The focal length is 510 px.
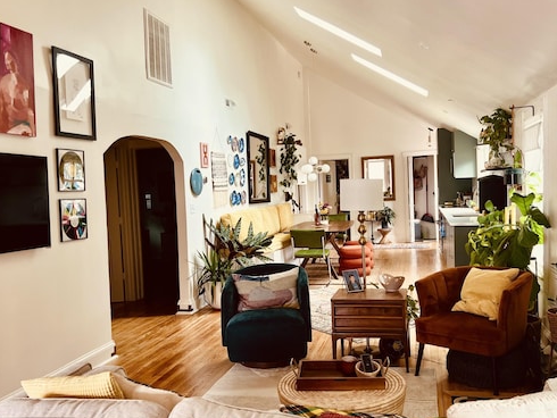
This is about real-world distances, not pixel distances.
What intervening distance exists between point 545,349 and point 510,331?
107cm

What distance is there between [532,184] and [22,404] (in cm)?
442

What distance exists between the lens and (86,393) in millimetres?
1742

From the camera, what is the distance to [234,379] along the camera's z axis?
157 inches

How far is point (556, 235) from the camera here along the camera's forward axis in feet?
13.2

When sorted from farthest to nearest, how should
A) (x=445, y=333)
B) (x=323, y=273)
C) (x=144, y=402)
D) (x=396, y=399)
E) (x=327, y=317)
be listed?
(x=323, y=273), (x=327, y=317), (x=445, y=333), (x=396, y=399), (x=144, y=402)

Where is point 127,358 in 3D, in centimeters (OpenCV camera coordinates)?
(-134, 134, 460)

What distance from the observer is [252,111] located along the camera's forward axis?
8686 millimetres

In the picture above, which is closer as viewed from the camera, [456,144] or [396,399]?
[396,399]

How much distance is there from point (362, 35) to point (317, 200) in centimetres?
720

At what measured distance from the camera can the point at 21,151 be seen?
3679 mm

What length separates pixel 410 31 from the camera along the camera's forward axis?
14.1 feet

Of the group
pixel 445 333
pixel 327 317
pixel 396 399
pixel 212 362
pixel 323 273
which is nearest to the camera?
pixel 396 399

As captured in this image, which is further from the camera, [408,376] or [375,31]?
[375,31]

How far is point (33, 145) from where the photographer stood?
379 cm

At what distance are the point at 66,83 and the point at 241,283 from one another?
213 cm

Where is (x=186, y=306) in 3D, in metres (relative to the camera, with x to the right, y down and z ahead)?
(-1.11, 1.18, 6.21)

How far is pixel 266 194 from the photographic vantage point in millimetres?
9125

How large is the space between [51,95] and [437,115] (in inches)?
280

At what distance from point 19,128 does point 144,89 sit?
1.90 metres

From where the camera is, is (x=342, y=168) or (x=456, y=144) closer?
(x=456, y=144)

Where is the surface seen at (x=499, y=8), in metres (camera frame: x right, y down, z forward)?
(1.28, -1.16, 2.88)

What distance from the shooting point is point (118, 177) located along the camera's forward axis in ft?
22.3
